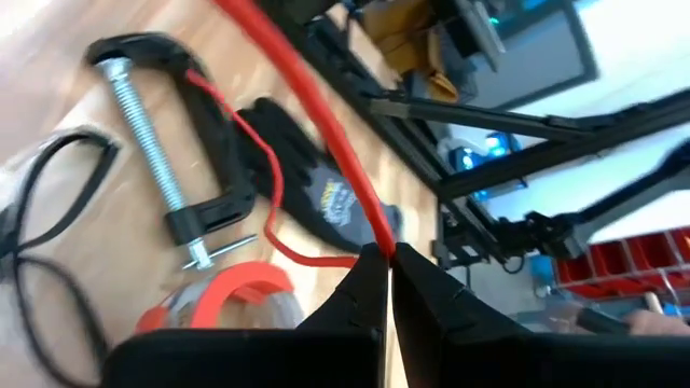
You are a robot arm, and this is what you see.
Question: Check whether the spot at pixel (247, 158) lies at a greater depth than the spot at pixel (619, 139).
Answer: Nope.

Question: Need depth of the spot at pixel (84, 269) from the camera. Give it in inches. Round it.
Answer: The spot at pixel (84, 269) appears at a camera distance of 8 in.

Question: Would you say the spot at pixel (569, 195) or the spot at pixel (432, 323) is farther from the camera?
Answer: Of the pair the spot at pixel (569, 195) and the spot at pixel (432, 323), the one farther out is the spot at pixel (569, 195).

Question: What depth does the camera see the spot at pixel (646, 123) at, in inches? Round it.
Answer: The range from the camera to the spot at pixel (646, 123) is 17 in.

